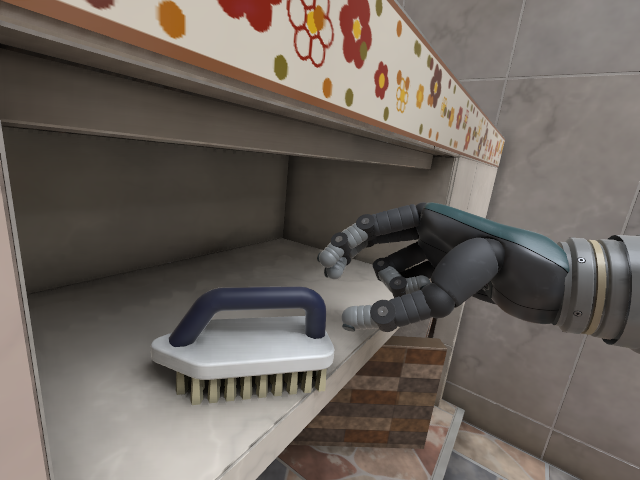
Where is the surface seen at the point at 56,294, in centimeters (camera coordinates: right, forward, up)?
(-26.7, 31.6, -5.5)

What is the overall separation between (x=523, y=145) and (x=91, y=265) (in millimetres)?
940

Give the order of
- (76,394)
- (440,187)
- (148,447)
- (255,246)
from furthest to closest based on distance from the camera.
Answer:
(255,246), (440,187), (76,394), (148,447)

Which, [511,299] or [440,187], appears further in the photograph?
[440,187]

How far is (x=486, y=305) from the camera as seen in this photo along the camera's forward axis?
2.981ft

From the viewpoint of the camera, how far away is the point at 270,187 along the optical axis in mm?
555

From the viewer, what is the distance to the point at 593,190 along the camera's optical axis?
0.737 m

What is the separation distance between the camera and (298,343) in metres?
0.221

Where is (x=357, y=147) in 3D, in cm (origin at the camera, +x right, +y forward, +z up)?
(3.1, 25.6, 7.6)

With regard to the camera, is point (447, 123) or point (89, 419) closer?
point (89, 419)

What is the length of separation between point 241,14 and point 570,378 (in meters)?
1.085

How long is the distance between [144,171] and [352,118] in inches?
11.71

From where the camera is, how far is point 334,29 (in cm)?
14.8

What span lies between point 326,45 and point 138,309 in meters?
0.287

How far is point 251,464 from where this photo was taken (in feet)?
0.586

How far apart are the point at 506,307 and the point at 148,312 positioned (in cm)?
30.6

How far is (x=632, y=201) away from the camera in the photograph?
0.703 meters

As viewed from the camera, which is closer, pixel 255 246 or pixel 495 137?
pixel 255 246

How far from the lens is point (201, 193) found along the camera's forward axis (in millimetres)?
443

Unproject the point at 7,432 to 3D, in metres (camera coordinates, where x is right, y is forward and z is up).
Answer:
(-0.081, 0.081, -0.050)

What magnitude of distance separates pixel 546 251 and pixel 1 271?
0.238 metres

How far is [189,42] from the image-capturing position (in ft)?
0.309

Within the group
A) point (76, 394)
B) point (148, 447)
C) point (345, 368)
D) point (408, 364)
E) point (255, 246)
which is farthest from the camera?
point (408, 364)
